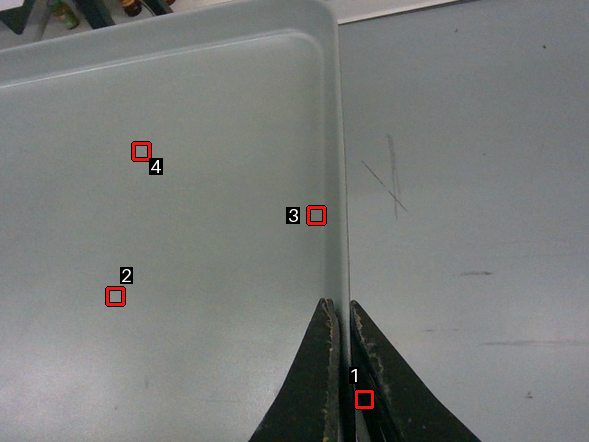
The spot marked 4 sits 159 mm from the camera.
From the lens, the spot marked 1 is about 79 mm away.
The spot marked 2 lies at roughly 126 mm from the camera.
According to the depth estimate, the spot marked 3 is 127 mm from the camera.
